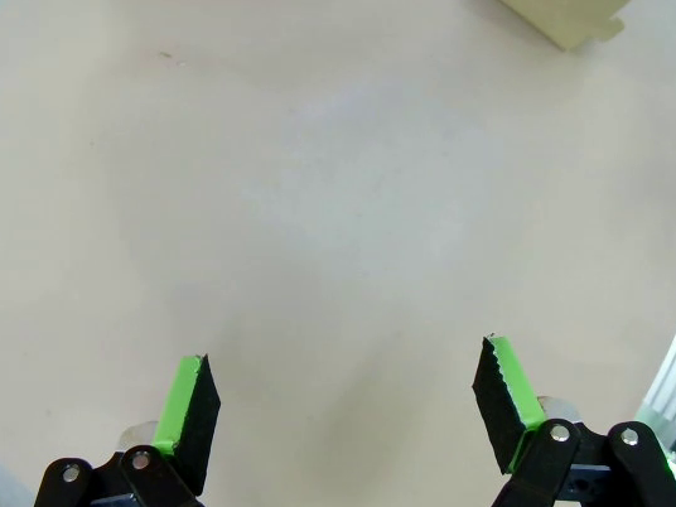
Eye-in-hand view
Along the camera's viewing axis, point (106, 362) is twenty-seven centimetres out.
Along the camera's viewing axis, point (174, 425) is ten centimetres out.
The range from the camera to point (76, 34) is twenty-six centimetres.
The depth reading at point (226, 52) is twenty-seven centimetres.
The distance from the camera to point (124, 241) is twenty-seven centimetres.
